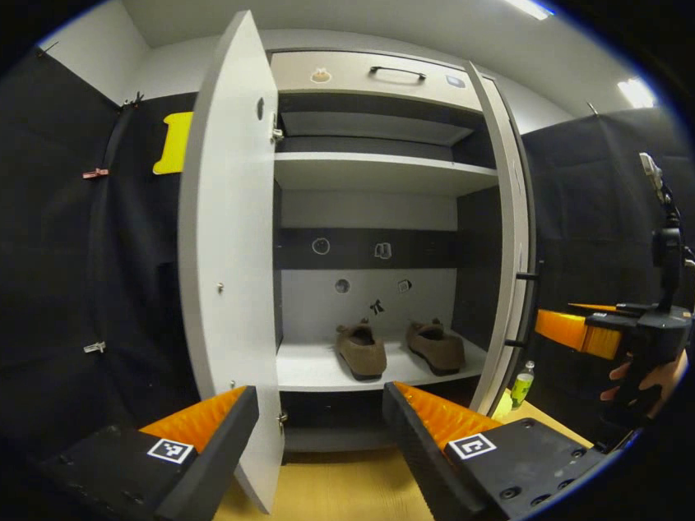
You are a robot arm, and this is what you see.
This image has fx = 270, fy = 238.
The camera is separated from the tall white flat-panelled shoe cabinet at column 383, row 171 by 49 centimetres.
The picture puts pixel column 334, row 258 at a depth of 68 centimetres.
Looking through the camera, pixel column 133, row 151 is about 69 centimetres away.
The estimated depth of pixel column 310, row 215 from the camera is 67 centimetres.
